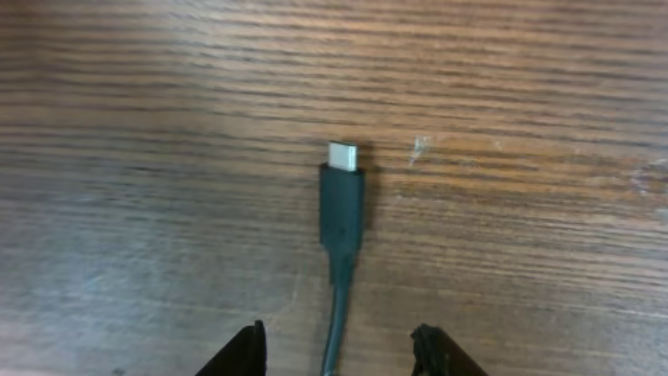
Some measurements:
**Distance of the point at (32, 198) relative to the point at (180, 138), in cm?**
Around 5.3 cm.

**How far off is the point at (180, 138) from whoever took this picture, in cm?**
Around 12.5 cm.

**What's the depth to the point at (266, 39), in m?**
Around 0.114 m.

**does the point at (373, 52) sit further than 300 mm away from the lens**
No.

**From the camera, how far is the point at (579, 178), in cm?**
Around 11.5 cm.

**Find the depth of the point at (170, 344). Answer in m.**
Around 0.149 m.

